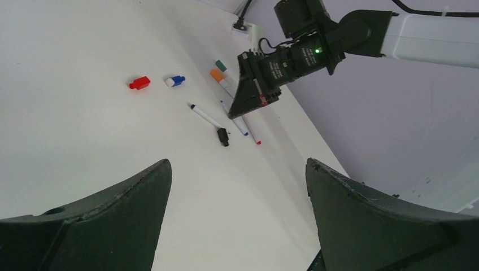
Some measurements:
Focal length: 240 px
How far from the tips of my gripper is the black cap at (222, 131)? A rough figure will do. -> 11 in
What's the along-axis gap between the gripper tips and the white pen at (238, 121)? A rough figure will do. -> 10 in
